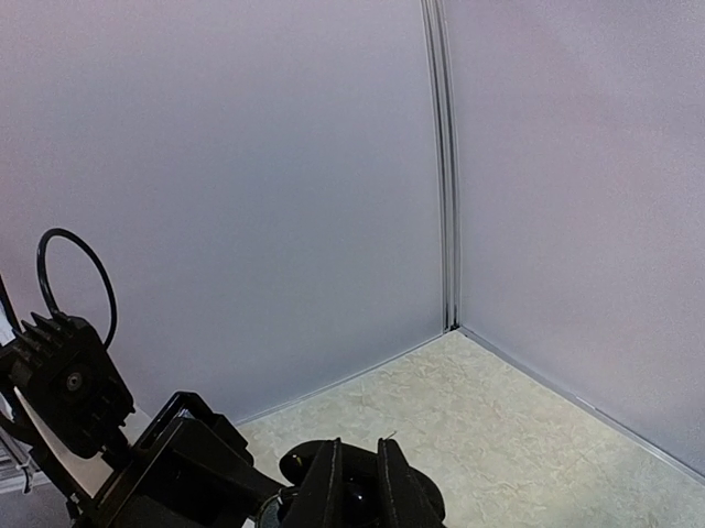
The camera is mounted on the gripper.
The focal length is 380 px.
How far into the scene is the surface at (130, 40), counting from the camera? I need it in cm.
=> Approx. 41.8 cm.
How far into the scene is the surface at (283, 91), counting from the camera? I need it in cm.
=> Approx. 55.8 cm.
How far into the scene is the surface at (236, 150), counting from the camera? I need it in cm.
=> Approx. 55.2 cm.
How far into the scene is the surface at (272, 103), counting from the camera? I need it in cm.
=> Approx. 55.6 cm.
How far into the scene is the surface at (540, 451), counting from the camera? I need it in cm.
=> Approx. 49.5 cm.
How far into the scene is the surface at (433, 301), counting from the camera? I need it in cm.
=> Approx. 85.4 cm.
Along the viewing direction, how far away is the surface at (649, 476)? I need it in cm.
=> Approx. 38.5 cm.
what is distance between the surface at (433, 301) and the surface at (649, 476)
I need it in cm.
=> Approx. 59.0 cm.
